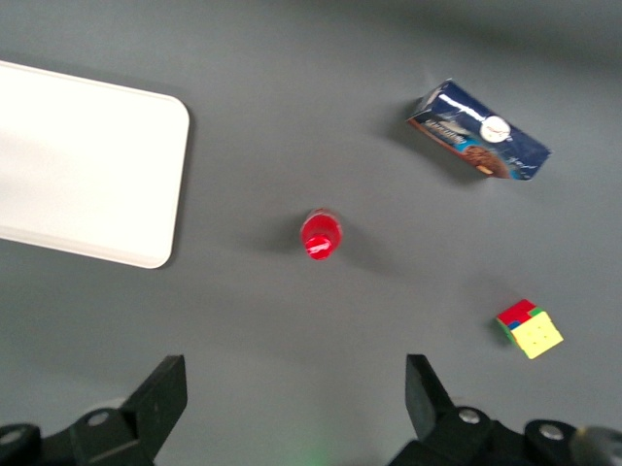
line length the colour cube located at 526,322 to the bottle located at 321,232 - 35.7 cm.
the colour cube located at 526,322 width (real) - 6.4 cm.
